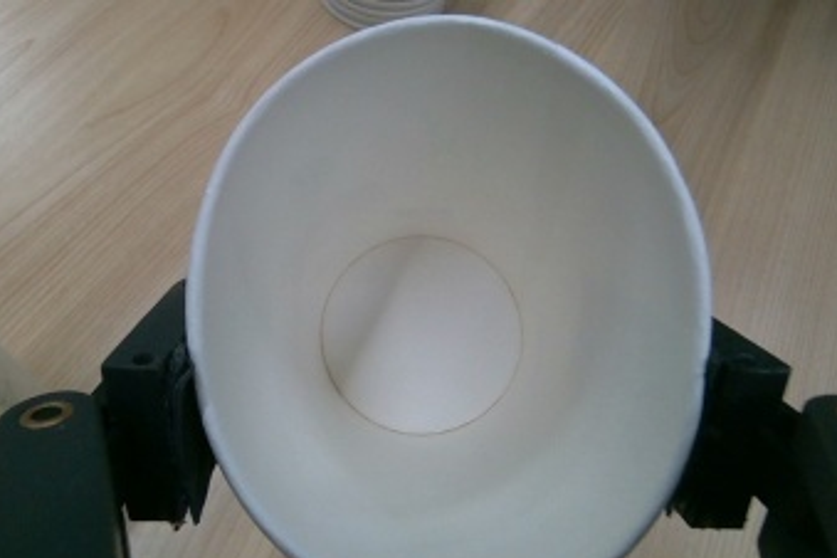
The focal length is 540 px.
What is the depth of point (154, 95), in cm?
25.2
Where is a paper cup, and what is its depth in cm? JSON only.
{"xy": [450, 285], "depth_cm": 13.1}
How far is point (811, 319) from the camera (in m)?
0.238
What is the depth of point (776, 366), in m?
0.068
